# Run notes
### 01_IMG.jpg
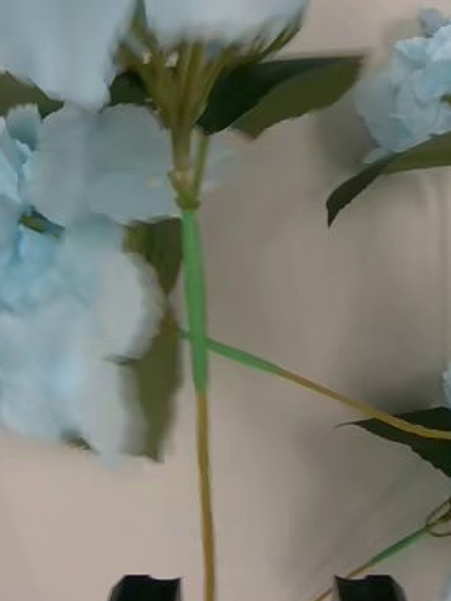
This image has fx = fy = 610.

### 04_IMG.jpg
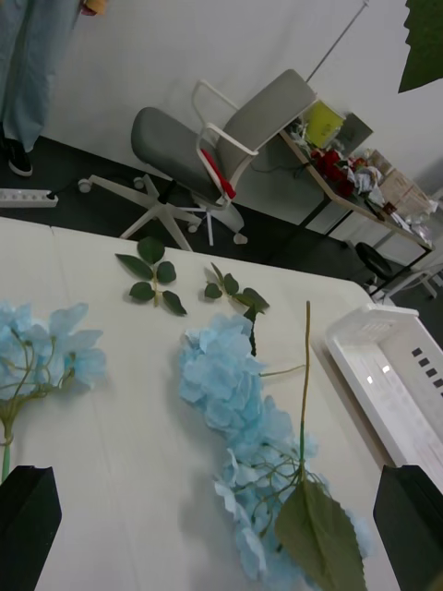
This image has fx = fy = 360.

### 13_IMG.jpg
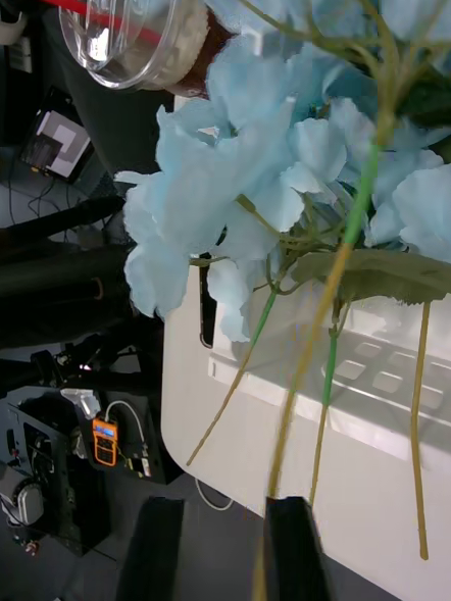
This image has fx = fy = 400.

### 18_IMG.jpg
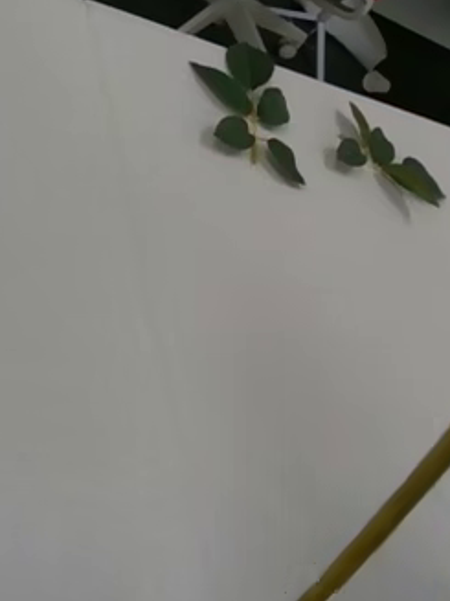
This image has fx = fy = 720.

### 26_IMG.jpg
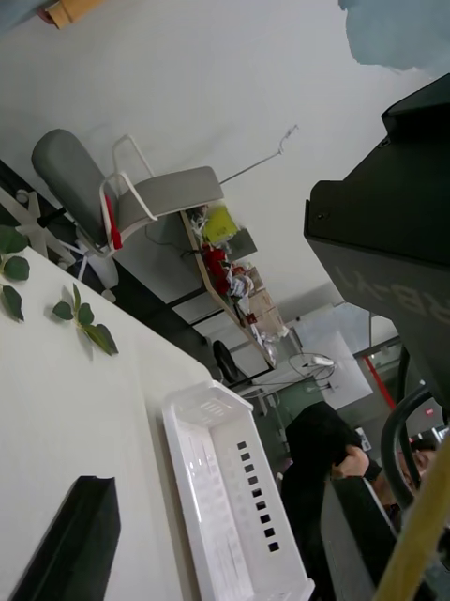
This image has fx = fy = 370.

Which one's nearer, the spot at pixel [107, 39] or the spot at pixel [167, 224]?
The spot at pixel [107, 39] is the nearer one.
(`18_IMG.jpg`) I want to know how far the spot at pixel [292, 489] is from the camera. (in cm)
The depth is 41.9 cm.
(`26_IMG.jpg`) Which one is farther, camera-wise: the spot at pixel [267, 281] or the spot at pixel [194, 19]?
The spot at pixel [267, 281] is further.
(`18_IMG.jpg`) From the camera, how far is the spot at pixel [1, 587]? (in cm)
31.0 cm.
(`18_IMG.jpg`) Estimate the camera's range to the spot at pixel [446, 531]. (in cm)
Close to 47.9 cm.
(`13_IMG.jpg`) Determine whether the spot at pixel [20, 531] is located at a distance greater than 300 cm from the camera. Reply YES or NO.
NO.
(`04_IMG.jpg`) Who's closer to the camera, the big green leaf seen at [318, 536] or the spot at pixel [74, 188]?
The big green leaf seen at [318, 536], by the look of it.
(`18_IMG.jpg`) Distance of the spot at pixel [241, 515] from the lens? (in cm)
The spot at pixel [241, 515] sits about 39.2 cm away.
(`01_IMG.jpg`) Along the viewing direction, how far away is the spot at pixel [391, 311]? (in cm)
Close to 38.5 cm.
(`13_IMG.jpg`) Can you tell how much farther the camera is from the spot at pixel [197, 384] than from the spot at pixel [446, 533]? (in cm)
About 14.2 cm.
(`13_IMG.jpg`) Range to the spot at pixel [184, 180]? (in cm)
The camera is 14.2 cm from the spot at pixel [184, 180].
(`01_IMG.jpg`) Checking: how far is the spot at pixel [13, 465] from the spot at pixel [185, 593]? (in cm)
About 13.1 cm.
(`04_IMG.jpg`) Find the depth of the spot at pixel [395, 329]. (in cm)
Depth: 81.2 cm.
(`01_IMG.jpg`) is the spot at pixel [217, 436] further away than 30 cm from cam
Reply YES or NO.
YES.
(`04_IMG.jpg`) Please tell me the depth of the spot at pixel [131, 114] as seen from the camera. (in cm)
Maybe 191.9 cm.
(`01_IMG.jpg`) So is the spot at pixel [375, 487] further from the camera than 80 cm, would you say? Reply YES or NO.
NO.
